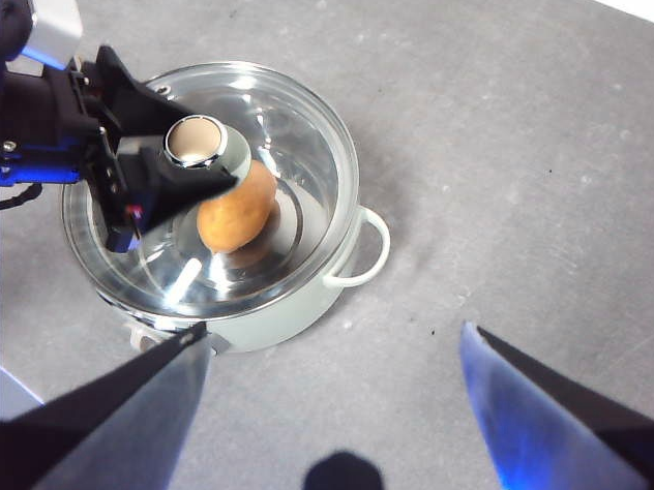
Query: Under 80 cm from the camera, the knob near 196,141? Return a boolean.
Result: True
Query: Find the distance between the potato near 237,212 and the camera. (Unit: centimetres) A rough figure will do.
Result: 41
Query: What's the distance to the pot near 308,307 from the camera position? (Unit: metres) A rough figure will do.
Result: 0.40
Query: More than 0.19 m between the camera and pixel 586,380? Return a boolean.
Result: True
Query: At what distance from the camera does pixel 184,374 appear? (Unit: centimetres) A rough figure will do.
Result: 11
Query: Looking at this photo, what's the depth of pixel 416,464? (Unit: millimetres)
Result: 424
